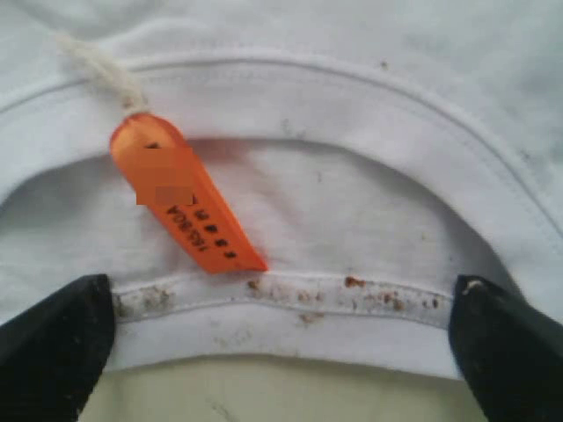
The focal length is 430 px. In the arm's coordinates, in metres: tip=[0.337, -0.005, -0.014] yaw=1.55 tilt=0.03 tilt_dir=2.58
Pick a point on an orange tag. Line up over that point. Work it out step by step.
Orange tag: pixel (167, 175)
Where the gripper would land: (285, 296)
Gap right in the image ≈ -0.028 m
Gap up in the image ≈ 0.039 m
Image right, in the arm's axes = (cos(yaw), sin(yaw)) = (cos(1.55), sin(1.55)) = (0.021, 1.000)
Image up, in the arm's axes = (-sin(yaw), cos(yaw)) = (-1.000, 0.021)
Move = gap right × image right + gap up × image up = -0.028 × (0.021, 1.000) + 0.039 × (-1.000, 0.021) = (-0.040, -0.027) m
Target = tip + move = (0.337, -0.005) + (-0.040, -0.027) = (0.297, -0.032) m
Distance to move = √((-0.040)² + (-0.027)²) = 0.048 m
Lined up already (within 0.02 m)? 0.048 ≥ 0.02, so no
